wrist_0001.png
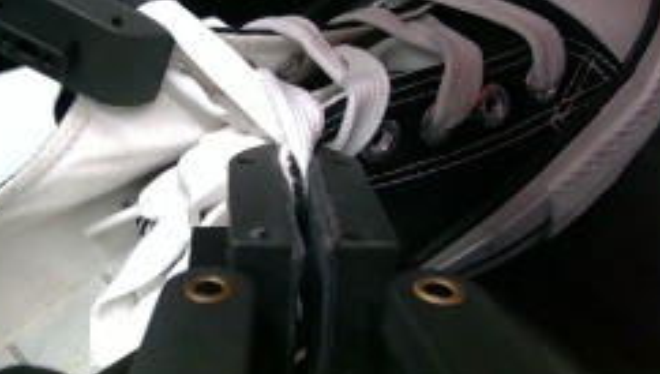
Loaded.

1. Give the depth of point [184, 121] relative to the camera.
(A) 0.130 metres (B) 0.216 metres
(A)
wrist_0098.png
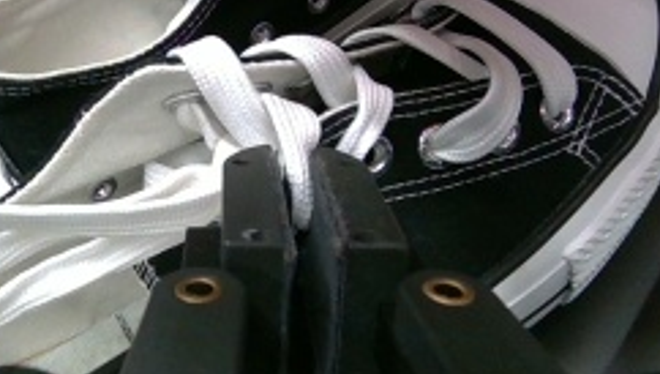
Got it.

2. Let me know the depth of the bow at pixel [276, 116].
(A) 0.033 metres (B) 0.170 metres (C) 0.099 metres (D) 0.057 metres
(C)
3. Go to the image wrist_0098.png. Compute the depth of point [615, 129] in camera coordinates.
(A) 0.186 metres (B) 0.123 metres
(B)
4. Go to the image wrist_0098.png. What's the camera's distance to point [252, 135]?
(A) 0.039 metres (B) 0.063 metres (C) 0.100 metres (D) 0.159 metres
(C)
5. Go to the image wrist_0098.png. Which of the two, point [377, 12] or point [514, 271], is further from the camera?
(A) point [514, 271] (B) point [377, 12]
(B)
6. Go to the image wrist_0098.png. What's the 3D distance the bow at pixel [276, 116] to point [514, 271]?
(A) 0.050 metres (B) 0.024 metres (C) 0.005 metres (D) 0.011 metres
(A)
